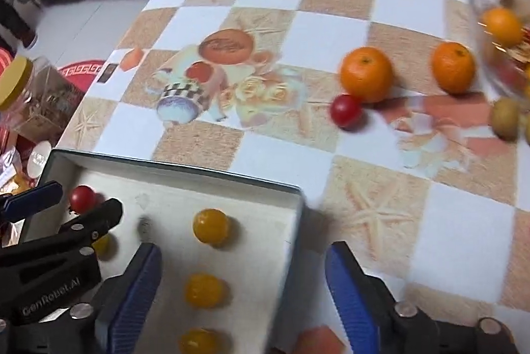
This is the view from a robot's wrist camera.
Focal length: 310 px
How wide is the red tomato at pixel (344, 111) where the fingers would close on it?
2.1 cm
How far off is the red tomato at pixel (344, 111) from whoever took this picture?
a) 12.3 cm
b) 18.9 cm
b
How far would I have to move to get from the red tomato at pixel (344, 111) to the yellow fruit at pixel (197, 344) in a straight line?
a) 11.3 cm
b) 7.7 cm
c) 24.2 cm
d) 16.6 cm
d
